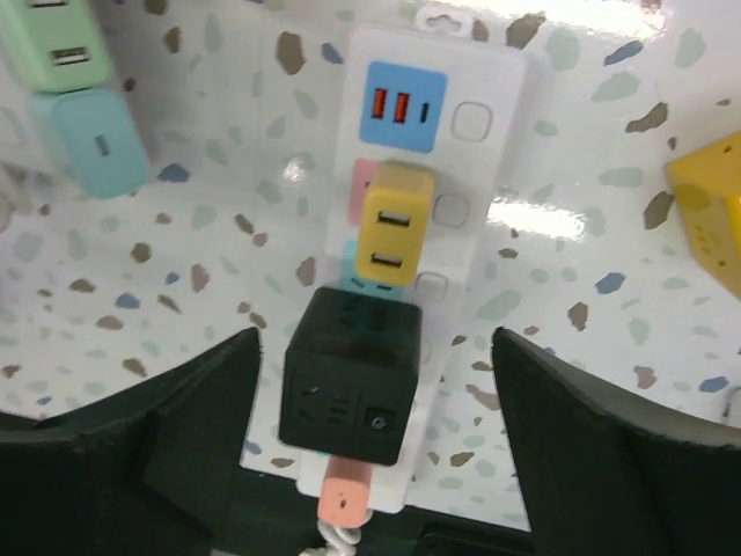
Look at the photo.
> Between the claim that the long white plastic power strip is further left than the pink plug at x=344, y=502 and the claim that the pink plug at x=344, y=502 is further left than the long white plastic power strip, which is mistaken, the second claim or the first claim?
the first claim
> Hit the long white plastic power strip sideways toward the nearest side edge of the frame. Which way is that, left or right?
right
> If the yellow adapter and the pink plug at x=344, y=502 were towed in a line straight toward the camera, would the pink plug at x=344, y=502 be in front?
no
> Counting pixel rows from the top of the image, which of the pink plug at x=344, y=502 or the long white plastic power strip has the lower row index?
the long white plastic power strip
> Applying a synthetic depth-of-field filter focused right near the lens, which would lose less detail, the yellow adapter or the pink plug at x=344, y=502?
the yellow adapter
